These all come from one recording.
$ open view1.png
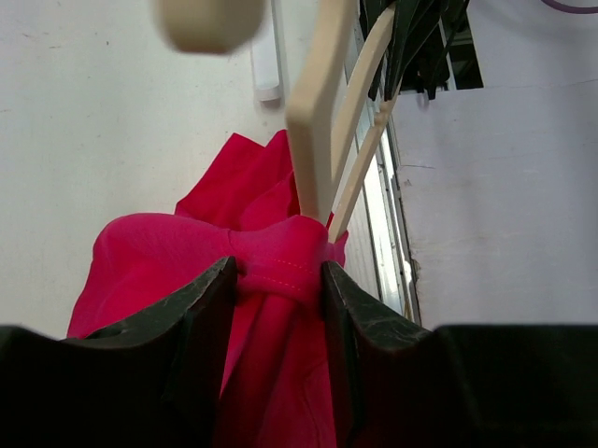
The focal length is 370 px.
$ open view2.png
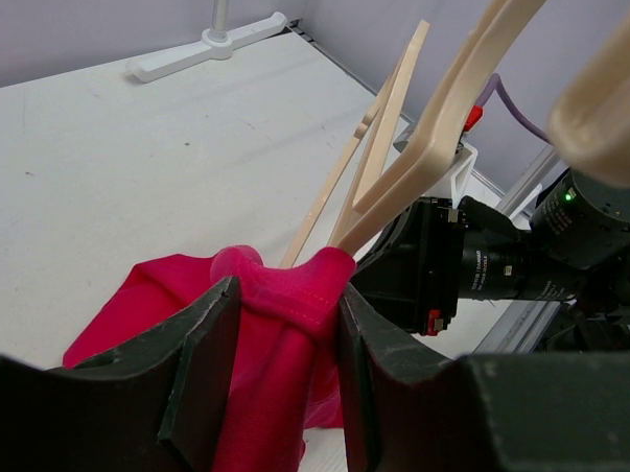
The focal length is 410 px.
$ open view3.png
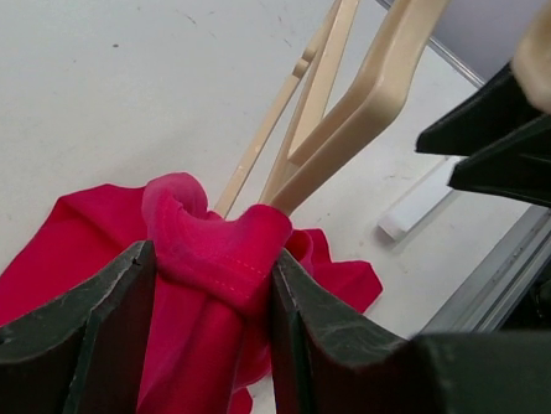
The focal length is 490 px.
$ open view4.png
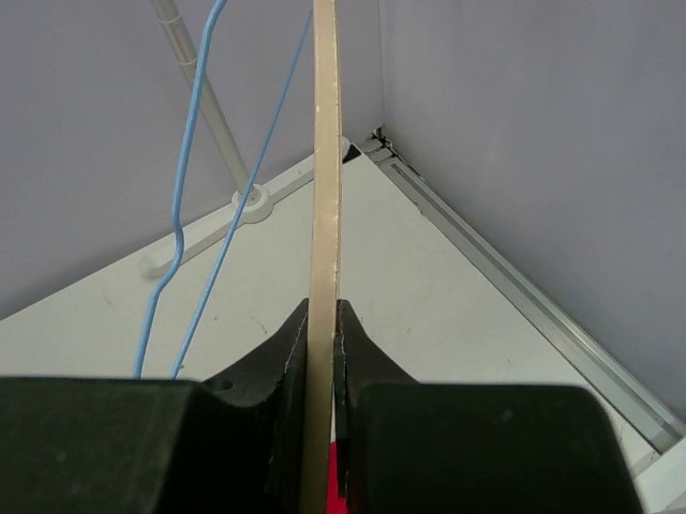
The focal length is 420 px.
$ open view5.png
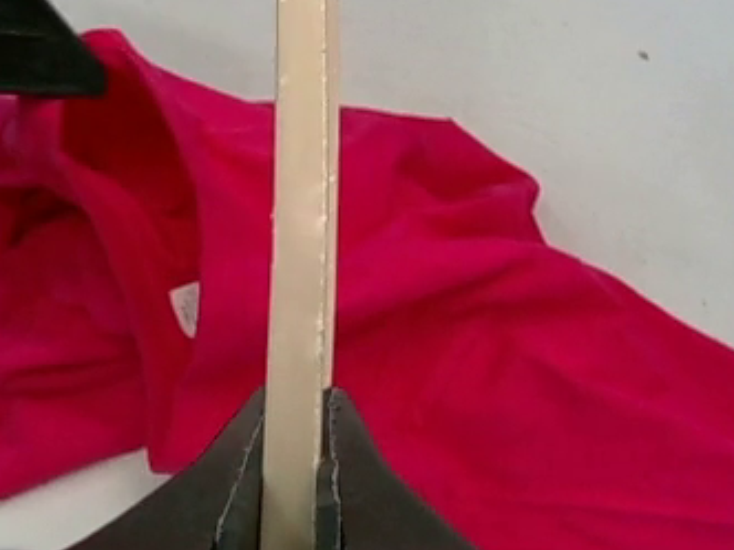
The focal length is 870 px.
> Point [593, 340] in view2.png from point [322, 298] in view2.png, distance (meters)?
It's about 0.465 m.
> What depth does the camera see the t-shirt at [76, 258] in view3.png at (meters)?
It's 0.426 m away.
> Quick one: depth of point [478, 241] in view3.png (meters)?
The camera is 0.602 m from point [478, 241] in view3.png.
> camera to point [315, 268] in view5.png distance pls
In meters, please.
It's roughly 0.106 m from the lens.
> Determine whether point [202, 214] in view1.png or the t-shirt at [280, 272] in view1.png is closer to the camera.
The t-shirt at [280, 272] in view1.png is closer.
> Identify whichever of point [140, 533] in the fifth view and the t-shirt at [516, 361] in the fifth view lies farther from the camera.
My answer is the t-shirt at [516, 361] in the fifth view.
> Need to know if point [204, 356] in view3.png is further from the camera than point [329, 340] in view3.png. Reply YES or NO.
YES
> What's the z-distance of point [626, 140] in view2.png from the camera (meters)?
0.078 m, roughly.
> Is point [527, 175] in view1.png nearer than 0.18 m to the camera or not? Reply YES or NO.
NO
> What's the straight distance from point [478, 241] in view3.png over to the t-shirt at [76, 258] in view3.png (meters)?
That's roughly 0.456 m.
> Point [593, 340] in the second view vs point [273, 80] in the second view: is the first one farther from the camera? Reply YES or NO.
NO
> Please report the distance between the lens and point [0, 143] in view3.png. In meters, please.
Around 0.485 m.
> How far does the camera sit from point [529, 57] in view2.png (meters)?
It's about 0.668 m away.
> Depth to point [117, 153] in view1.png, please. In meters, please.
Roughly 0.449 m.
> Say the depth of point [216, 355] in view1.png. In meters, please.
Close to 0.113 m.
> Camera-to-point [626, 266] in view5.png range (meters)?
About 0.471 m from the camera.
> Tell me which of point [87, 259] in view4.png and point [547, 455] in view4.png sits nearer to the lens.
Going with point [547, 455] in view4.png.
